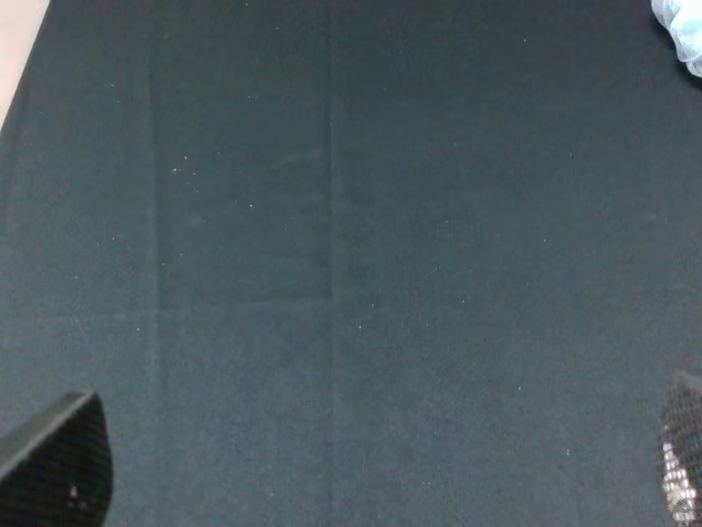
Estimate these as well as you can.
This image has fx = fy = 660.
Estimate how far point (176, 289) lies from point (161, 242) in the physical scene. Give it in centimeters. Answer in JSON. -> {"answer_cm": 3.6}
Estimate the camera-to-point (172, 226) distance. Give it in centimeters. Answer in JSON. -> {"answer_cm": 42.5}
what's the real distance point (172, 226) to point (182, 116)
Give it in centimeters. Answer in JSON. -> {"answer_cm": 9.2}
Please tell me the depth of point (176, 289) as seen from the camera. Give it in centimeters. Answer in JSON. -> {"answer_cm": 40.2}
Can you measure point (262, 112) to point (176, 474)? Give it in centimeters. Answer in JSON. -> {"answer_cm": 25.2}
